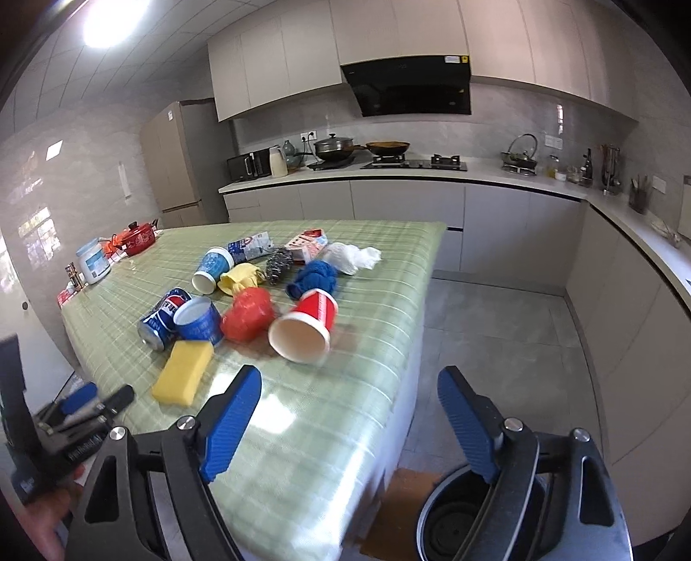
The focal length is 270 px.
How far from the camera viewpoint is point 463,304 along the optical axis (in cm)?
161.8

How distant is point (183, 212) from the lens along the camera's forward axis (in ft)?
7.33

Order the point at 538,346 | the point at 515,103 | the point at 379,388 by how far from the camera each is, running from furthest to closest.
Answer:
the point at 515,103 → the point at 538,346 → the point at 379,388

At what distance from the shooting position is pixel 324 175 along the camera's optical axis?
1762 mm

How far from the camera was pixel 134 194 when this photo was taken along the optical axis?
206.3cm

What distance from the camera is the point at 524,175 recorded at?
54.85 inches

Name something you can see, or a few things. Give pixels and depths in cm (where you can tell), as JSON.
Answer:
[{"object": "black bin", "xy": [458, 518]}, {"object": "red cup", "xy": [305, 331], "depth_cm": 28.4}]

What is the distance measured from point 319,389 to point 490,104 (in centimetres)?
215.9

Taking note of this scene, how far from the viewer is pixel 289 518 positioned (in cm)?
14.9

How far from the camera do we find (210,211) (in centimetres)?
222.0

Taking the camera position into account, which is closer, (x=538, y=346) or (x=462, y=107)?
(x=538, y=346)

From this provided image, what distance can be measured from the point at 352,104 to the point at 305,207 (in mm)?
978

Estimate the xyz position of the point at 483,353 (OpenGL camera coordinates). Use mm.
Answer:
(748, -383, -1258)

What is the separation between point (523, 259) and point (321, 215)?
1.49 m

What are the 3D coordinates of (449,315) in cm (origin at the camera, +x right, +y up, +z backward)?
(64.6, -21.1, -154.6)

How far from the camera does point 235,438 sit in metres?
0.08

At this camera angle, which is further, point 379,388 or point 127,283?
point 127,283

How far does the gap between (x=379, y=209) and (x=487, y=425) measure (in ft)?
5.82
